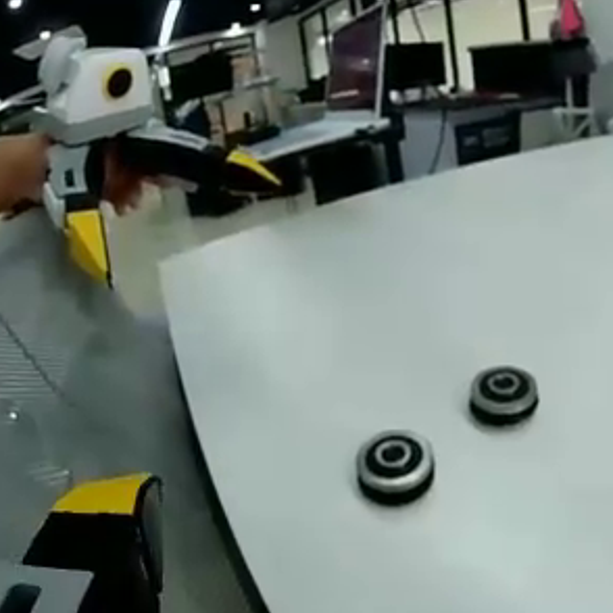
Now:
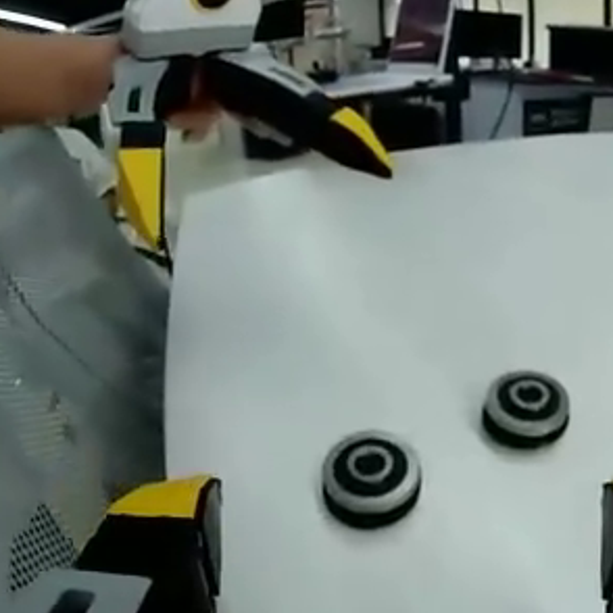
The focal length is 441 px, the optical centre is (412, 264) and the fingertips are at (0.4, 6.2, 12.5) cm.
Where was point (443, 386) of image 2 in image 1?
[432, 389]
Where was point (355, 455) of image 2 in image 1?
[381, 449]
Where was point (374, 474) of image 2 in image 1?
[397, 461]
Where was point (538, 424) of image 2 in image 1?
[514, 404]
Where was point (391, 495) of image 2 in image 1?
[412, 475]
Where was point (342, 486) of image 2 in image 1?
[374, 473]
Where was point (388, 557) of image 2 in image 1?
[415, 528]
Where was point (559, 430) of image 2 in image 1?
[532, 407]
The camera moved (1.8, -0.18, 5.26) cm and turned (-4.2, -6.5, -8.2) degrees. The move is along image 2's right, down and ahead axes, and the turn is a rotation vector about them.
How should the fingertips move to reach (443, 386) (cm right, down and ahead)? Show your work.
In image 1: (432, 389)
Lens distortion: small
Without the rotation = (432, 389) rotated by (4.2, 6.5, 8.2) degrees = (466, 361)
Disparity in y = 361 - 386 = -25 px
Pixels from centre = 361 - 264 = 97 px
Depth = (focal length * move down - pixels from centre * move ahead) / disparity = (441 * (-0.18) - 97 * 5.26) / (-25) = (-79.38 - 510.22) / (-25) = -589.6 / (-25) = 23.6 cm
Right of the camera ≈ 1.7 cm
Down from the camera ≈ 6.8 cm
From the fingertips = (right, down, depth) - fingertips = (1.7, 6.8, 23.6) - (0.4, 6.2, 12.5) = (1.3, 0.6, 11.1) cm
Is that point where the fingertips would close? no
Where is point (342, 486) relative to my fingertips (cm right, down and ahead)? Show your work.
In image 1: (374, 473)
Lens distortion: significant, but it mostly cancels in the depth
Without the rotation = (374, 473) rotated by (4.2, 6.5, 8.2) degrees = (398, 430)
Disparity in x = 398 - 342 = 56 px
Pixels from centre = 398 - 412 = -14 px
Depth = (focal length * move right - pixels from centre * move ahead) / disparity = (441 * 1.8 - (-14) * 5.26) / 56 = (793.8 - (-73.64)) / 56 = 867.44 / 56 = 15.5 cm
Right of the camera ≈ -2.7 cm
Down from the camera ≈ 8.7 cm
From the fingertips = (right, down, depth) - fingertips = (-2.7, 8.7, 15.5) - (0.4, 6.2, 12.5) = (-3.1, 2.5, 3.0) cm
Is that point where the fingertips would close? no
